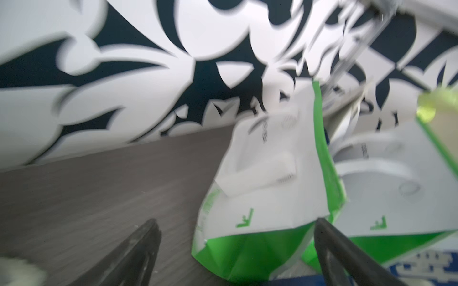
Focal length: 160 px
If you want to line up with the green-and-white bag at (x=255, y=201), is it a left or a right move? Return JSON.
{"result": "right"}
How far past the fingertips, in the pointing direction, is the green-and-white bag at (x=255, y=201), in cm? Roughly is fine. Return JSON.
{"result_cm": 6}
